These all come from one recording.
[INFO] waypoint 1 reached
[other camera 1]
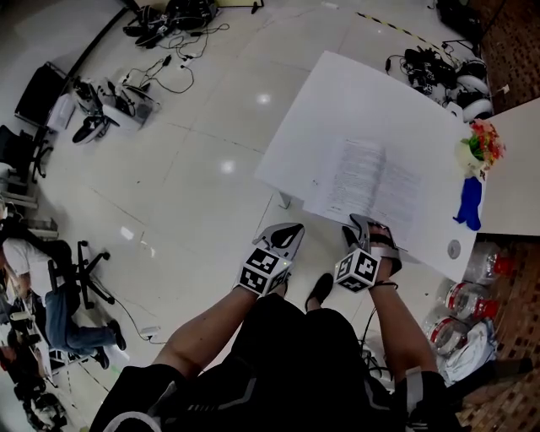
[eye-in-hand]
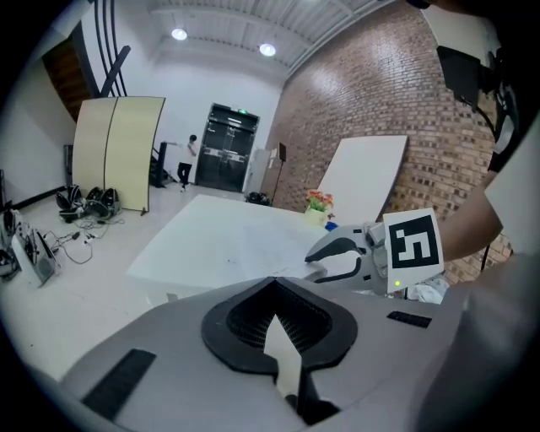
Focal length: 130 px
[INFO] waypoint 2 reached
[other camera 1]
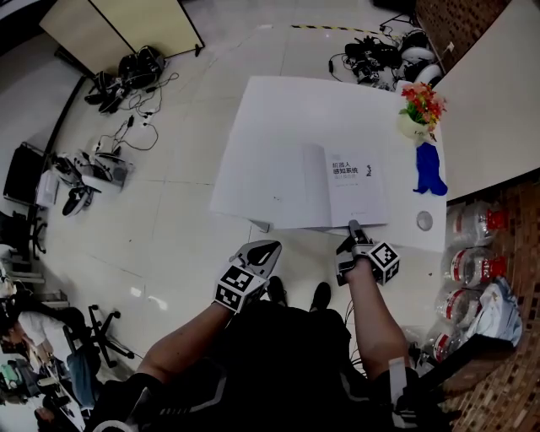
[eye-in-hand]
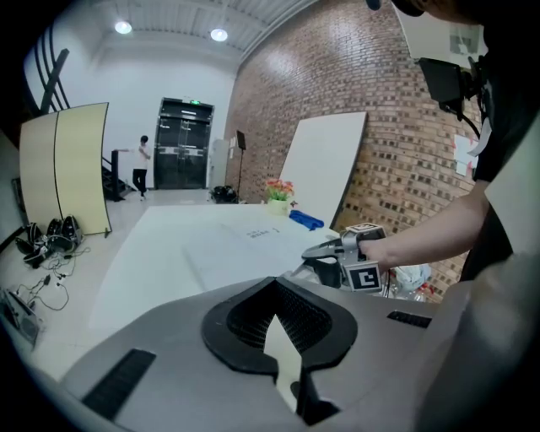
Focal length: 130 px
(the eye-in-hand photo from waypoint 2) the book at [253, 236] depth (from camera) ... 1.4 feet
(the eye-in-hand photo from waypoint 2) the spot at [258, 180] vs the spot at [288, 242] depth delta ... 6.9 feet
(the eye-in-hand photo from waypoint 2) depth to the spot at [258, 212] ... 2.2 feet
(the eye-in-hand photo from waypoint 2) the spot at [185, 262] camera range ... 0.8 feet
